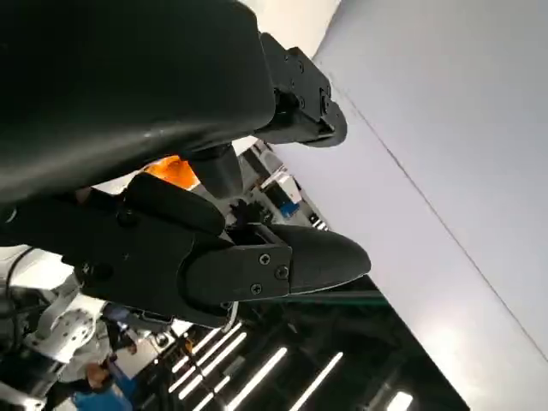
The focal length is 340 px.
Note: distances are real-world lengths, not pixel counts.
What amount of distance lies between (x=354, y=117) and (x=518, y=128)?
27.8 centimetres

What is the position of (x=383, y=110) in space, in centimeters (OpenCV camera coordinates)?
(18.6, -17.3, 59.9)

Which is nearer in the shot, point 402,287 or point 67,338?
point 67,338

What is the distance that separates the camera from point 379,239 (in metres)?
0.823

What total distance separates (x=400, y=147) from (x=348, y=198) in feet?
0.767

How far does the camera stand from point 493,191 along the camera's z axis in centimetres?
53.1

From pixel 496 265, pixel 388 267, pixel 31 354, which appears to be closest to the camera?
pixel 31 354

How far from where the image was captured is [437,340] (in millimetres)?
891

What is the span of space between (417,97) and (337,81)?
161mm

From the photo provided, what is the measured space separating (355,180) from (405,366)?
2.705 meters

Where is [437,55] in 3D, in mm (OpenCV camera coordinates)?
(228, -218, 478)

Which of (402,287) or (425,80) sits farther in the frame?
(402,287)

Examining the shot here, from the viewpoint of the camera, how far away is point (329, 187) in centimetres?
85.9

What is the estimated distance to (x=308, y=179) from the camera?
906 millimetres

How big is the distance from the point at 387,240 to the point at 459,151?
1.033ft

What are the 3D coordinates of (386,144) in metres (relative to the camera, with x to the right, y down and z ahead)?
(0.204, -0.119, 0.637)

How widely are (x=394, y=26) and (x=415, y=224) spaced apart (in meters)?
0.383

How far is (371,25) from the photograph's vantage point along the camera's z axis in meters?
0.526

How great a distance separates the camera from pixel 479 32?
0.425 m

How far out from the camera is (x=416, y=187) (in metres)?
0.642

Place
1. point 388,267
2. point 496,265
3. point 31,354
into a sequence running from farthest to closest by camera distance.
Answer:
point 388,267, point 496,265, point 31,354

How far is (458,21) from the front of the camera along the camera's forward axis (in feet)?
1.426

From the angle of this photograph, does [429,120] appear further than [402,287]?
No
